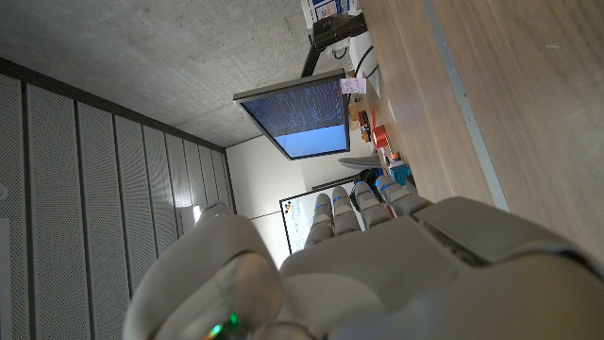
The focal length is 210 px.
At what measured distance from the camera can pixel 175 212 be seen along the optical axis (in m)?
1.743

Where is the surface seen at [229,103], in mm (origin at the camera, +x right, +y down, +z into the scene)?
(-633, -612, 1807)

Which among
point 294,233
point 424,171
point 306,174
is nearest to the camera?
point 424,171

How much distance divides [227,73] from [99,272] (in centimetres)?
135.6

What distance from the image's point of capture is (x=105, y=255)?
3.990 feet

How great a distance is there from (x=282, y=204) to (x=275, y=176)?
45.8cm

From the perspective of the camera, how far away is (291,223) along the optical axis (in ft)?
6.887

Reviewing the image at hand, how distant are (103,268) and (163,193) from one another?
61.8cm

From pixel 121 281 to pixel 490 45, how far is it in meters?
1.782

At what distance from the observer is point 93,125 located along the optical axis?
4.403ft

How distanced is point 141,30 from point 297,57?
89.8 cm

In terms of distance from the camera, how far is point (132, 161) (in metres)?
1.517

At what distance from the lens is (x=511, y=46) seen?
16.1 cm

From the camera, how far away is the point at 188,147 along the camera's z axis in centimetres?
207.2

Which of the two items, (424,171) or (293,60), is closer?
(424,171)

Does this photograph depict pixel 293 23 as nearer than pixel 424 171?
No

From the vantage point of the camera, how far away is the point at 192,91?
5.130 ft

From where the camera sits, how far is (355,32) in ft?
2.059

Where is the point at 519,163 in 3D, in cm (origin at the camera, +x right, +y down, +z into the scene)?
(18.8, -1.3, 18.2)

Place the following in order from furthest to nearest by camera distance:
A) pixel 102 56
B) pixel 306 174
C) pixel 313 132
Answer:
pixel 306 174, pixel 102 56, pixel 313 132

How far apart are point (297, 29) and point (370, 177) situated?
3.267ft

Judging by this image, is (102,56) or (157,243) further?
(157,243)

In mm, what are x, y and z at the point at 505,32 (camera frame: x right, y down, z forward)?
(158, -106, 164)
